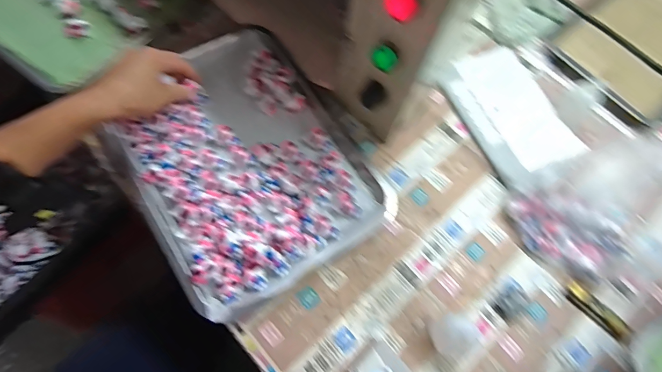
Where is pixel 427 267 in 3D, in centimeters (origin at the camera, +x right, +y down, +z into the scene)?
(11.6, 9.7, 45.7)

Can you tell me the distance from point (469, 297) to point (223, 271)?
0.933ft

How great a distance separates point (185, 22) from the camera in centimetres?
55.7

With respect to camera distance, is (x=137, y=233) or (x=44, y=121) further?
(x=137, y=233)

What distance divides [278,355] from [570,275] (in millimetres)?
351

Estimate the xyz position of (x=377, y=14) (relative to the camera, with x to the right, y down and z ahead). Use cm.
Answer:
(4.5, -16.6, 37.2)

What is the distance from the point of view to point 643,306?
46.2cm

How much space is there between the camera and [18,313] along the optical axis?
1.888 ft

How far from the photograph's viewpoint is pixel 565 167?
18.82 inches

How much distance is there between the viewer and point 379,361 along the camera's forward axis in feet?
1.323

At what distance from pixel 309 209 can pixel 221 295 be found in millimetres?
133

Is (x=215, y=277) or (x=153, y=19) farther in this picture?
(x=153, y=19)

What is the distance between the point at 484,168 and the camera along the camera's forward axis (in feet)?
1.687

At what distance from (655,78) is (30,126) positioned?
0.787 meters

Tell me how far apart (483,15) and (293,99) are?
34.0 centimetres

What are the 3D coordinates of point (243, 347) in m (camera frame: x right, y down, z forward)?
(-0.092, 0.170, 0.405)

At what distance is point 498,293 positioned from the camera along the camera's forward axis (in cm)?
44.7

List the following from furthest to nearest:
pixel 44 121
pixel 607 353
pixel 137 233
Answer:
pixel 137 233
pixel 607 353
pixel 44 121

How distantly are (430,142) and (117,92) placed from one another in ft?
1.241

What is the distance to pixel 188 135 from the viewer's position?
47.4 centimetres

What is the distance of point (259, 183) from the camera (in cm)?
45.7

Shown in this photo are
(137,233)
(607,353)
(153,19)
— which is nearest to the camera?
(607,353)

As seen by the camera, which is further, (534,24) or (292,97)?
(534,24)
